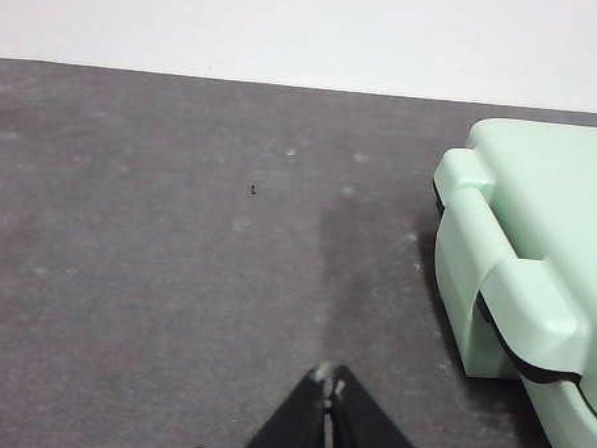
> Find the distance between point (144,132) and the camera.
Approx. 54.6 centimetres.
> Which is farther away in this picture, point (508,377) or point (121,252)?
Point (121,252).
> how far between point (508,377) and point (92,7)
Approx. 58.3 centimetres.
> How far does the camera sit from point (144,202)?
Approx. 43.3 centimetres.
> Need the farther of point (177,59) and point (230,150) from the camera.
Point (177,59).
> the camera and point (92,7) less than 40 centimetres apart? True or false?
False.
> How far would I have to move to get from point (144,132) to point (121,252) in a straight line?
Approx. 19.8 centimetres.
